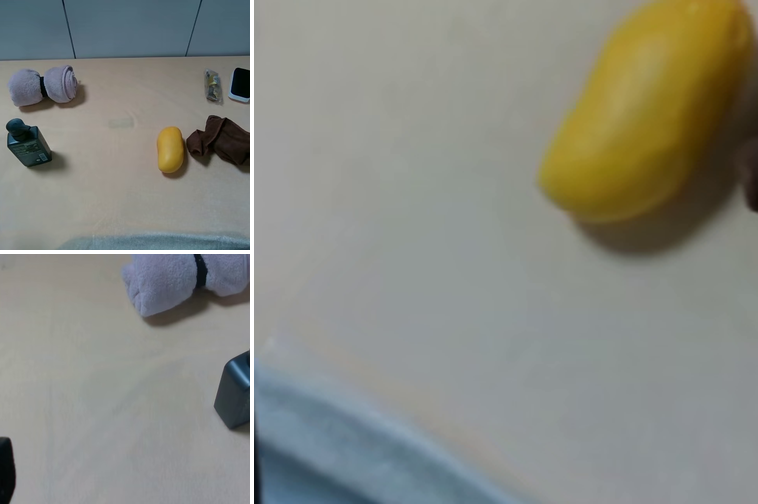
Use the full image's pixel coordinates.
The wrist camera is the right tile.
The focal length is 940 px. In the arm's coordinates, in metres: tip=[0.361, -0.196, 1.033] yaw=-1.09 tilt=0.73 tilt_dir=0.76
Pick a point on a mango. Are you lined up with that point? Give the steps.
Mango: at (647, 101)
Spot straight below the gripper: (738, 461)
Error right in the picture ≈ -0.027 m
Error up in the picture ≈ 0.143 m
Picture right, in the arm's axes = (cos(yaw), sin(yaw)) = (cos(-1.09), sin(-1.09)) = (0.462, -0.887)
Picture up, in the arm's axes = (-sin(yaw), cos(yaw)) = (0.887, 0.462)
Move = error right · picture right + error up · picture up = -0.027 · (0.462, -0.887) + 0.143 · (0.887, 0.462) = (0.114, 0.090) m
Goal = tip + move = (0.361, -0.196) + (0.114, 0.090) = (0.475, -0.106) m
Length of the move = √(0.114² + 0.090²) = 0.145 m
Lined up (within 0.02 m)? 0.145 ≥ 0.02, so no
